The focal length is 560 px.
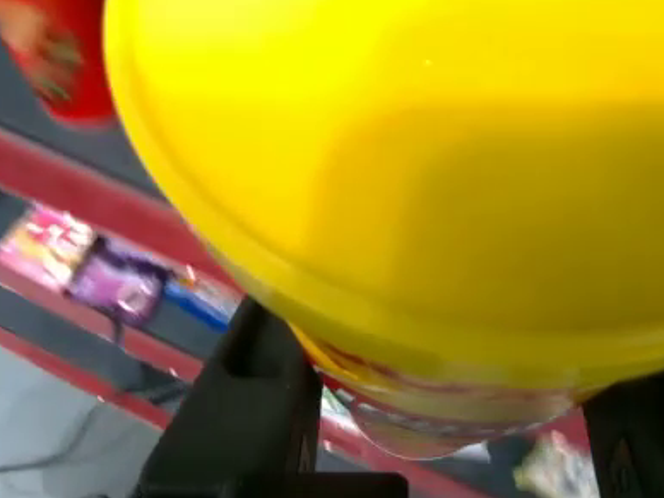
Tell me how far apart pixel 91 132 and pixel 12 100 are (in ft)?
0.22

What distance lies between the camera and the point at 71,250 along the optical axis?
0.81 meters

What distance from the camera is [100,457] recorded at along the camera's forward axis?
1.15m

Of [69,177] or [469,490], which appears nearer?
[69,177]

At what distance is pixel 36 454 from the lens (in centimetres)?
116.8

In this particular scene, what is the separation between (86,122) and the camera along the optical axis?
38.2 centimetres

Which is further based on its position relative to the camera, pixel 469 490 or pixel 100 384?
pixel 100 384

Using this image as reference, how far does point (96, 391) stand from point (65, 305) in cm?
40.6

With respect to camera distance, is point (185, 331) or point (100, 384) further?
point (100, 384)

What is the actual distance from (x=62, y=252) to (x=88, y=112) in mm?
496

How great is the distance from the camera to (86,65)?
0.34 meters

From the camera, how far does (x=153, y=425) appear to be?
1.16 meters

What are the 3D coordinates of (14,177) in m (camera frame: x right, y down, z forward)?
(-0.215, -0.050, 0.409)

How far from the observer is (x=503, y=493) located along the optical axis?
25.75 inches

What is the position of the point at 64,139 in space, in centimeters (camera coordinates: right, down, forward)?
(-17.4, -7.2, 38.9)

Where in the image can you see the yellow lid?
(517,146)

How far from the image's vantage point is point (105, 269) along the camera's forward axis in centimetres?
79.7

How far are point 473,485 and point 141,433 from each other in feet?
2.42
